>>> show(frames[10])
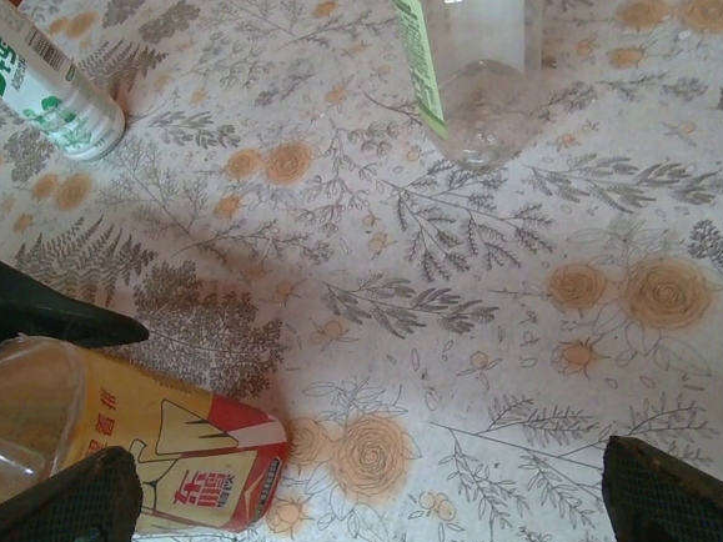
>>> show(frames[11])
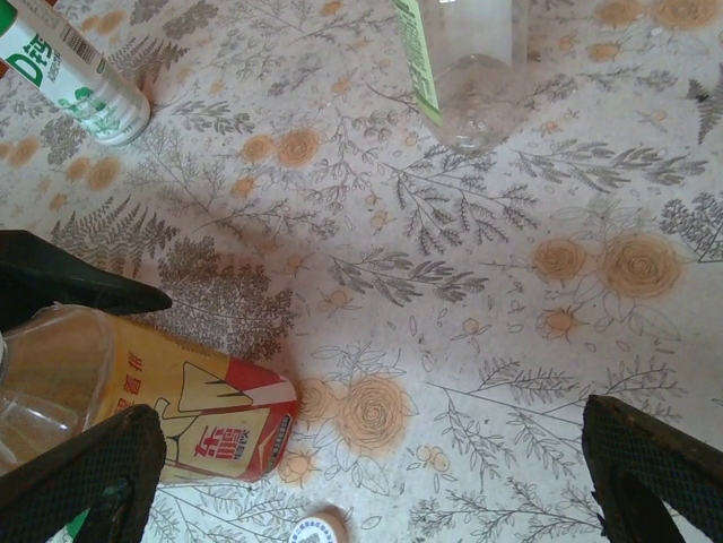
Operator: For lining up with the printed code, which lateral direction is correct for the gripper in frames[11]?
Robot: Left
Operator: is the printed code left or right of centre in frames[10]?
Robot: Left
